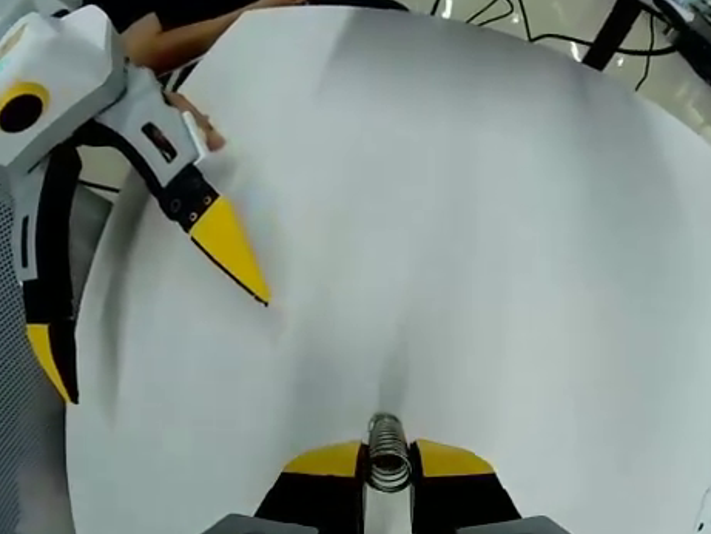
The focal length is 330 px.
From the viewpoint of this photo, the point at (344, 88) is 9.1 inches away.
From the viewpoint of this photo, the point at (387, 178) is 7.9 inches away.
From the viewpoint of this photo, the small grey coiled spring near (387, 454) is 3.8 inches away.
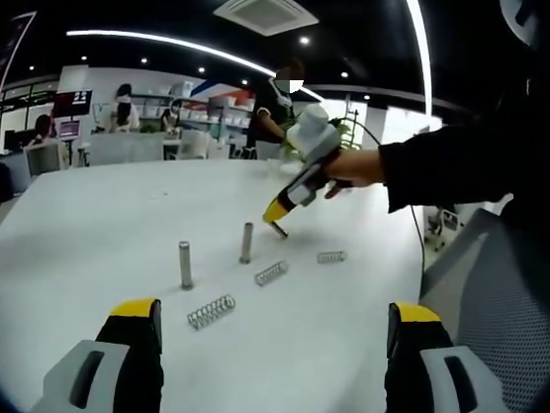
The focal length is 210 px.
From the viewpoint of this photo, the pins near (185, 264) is 8.0 inches away.
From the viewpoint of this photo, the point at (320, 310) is 8.5 inches away.
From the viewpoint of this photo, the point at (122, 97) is 61.5 inches away.
